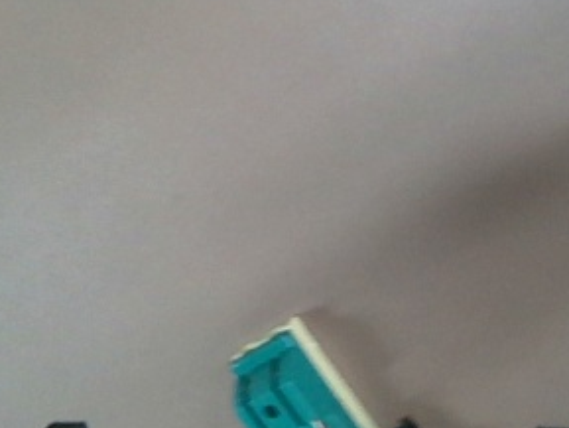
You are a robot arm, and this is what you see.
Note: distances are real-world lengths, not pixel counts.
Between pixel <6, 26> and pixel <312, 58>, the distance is 19 centimetres.
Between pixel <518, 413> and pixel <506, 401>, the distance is 1 centimetre.
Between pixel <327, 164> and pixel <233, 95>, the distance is 7 centimetres.
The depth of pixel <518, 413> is 43 centimetres.
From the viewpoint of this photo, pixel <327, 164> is 43 centimetres away.
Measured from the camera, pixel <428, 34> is 39 centimetres away.
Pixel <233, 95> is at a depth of 43 centimetres.
